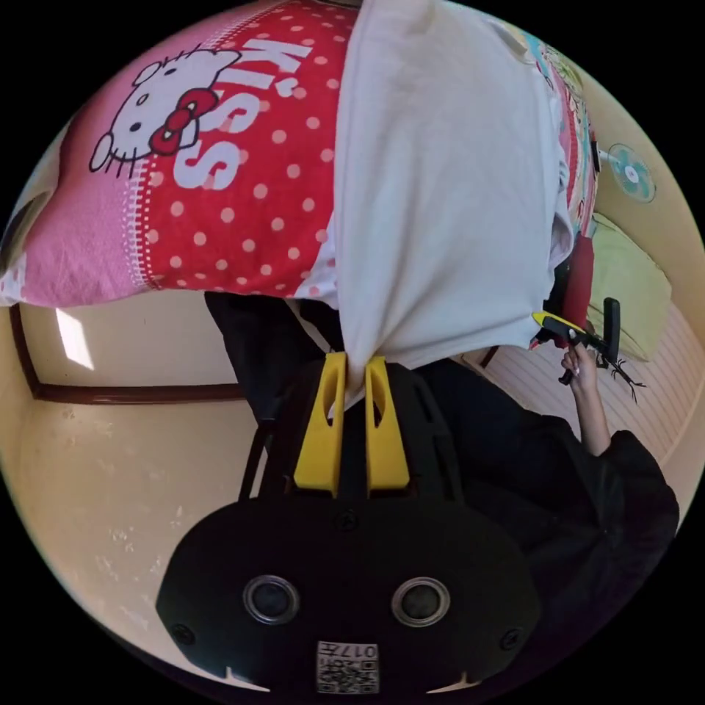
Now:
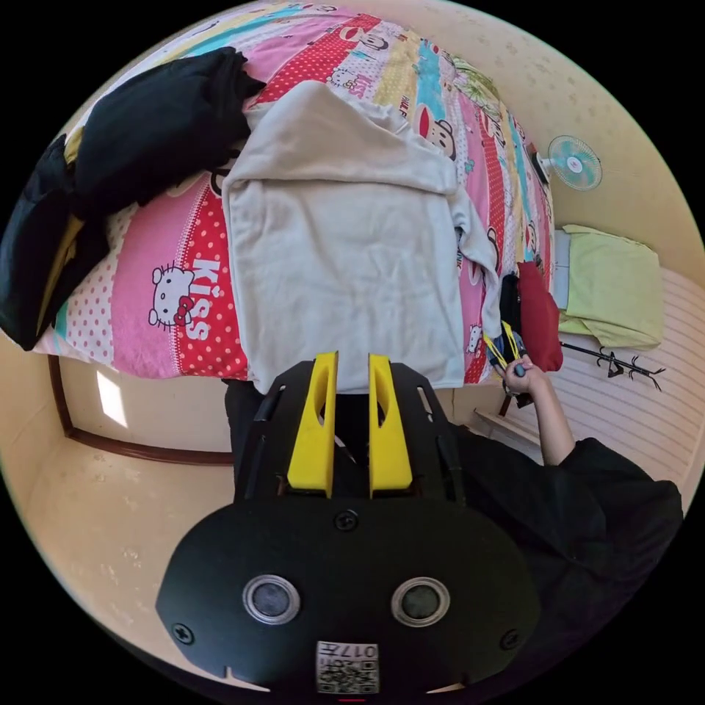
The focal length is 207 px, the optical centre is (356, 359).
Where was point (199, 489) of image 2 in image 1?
[180, 434]
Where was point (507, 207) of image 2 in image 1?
[576, 177]
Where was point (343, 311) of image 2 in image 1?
[480, 213]
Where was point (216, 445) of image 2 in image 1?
[196, 379]
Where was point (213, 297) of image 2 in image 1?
[275, 95]
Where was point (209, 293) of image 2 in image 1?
[268, 87]
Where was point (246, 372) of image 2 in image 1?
[301, 281]
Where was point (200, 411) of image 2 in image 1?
[177, 340]
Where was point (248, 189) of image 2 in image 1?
out of view
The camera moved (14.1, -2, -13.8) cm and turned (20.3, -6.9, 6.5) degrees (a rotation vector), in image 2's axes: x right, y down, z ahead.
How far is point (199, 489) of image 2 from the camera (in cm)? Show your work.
Match in image 1: (180, 434)
Lens distortion: too large to triangulate
Depth by eye ~ 66.4 cm
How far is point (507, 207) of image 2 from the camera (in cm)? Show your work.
Match in image 1: (576, 177)
Lens distortion: too large to triangulate
Depth by eye ~ 48.8 cm
